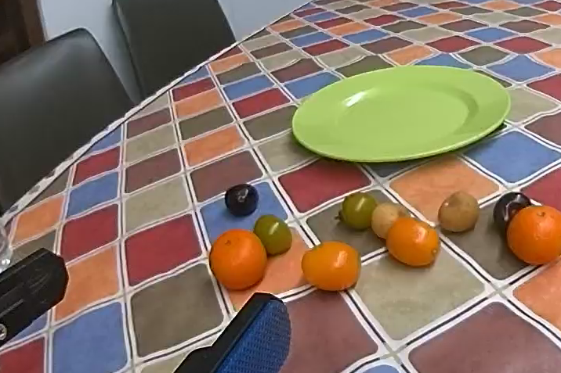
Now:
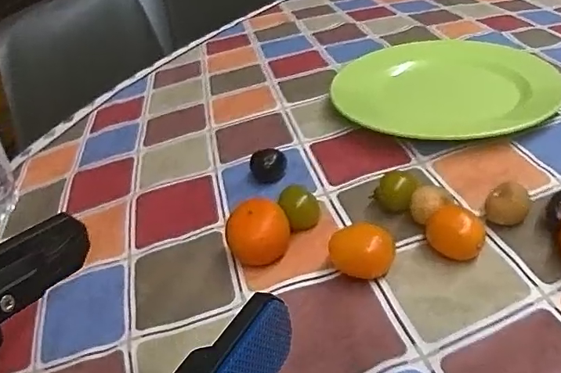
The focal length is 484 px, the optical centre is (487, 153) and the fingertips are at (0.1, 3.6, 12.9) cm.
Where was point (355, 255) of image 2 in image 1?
[326, 271]
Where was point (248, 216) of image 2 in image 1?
[228, 246]
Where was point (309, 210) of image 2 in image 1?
[281, 236]
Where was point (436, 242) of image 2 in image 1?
[396, 253]
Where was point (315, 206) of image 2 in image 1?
[287, 232]
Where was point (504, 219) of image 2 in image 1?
[456, 226]
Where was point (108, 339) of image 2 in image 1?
[113, 369]
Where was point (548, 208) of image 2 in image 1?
[495, 212]
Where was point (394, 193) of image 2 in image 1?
[356, 213]
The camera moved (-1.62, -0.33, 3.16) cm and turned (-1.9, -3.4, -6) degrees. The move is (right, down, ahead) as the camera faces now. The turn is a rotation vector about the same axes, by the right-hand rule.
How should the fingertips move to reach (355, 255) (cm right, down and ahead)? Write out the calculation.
Match in image 1: (326, 271)
Lens distortion: too large to triangulate
Depth by eye ≈ 24.5 cm
Right of the camera ≈ -7.0 cm
Down from the camera ≈ 5.4 cm
From the fingertips = (right, down, depth) − fingertips = (-7.0, 5.4, 24.5) − (0.1, 3.6, 12.9) = (-7.1, 1.8, 11.6) cm
Between the fingers? no
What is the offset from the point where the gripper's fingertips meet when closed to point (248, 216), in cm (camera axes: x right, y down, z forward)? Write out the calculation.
Match in image 1: (228, 246)
Lens distortion: too large to triangulate
Depth by eye ≈ 25.0 cm
Right of the camera ≈ -13.6 cm
Down from the camera ≈ 3.6 cm
From the fingertips = (right, down, depth) − fingertips = (-13.6, 3.6, 25.0) − (0.1, 3.6, 12.9) = (-13.7, 0.0, 12.1) cm
Between the fingers? no
